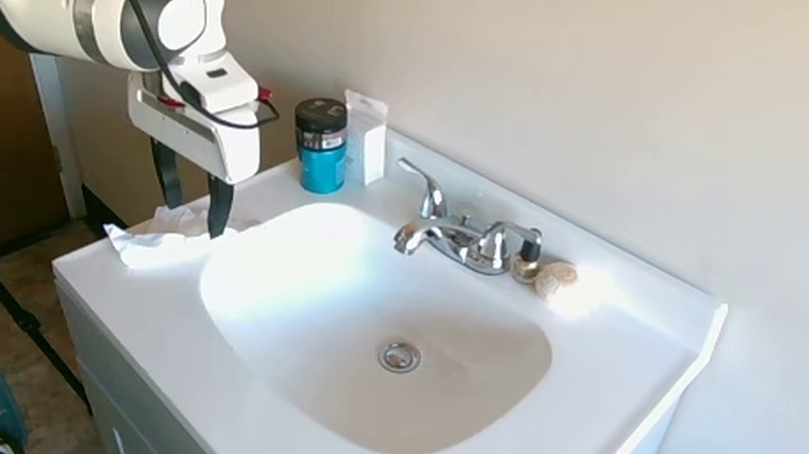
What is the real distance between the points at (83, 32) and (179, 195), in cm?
29.4
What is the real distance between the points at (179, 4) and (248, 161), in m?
0.18
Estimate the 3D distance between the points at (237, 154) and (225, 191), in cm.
7.8
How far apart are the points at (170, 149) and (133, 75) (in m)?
0.09
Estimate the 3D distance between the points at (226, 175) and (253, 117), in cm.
6.6
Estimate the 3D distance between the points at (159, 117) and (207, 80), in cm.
11.5
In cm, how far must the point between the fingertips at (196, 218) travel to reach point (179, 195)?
4.2
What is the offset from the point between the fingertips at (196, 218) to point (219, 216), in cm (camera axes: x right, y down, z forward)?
3.8, -0.3, -4.7
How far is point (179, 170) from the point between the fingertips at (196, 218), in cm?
6.1
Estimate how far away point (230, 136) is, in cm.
69.4
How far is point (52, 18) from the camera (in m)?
0.59
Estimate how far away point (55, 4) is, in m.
0.59
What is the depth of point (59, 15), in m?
0.59
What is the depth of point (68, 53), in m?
0.62
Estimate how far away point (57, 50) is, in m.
0.62
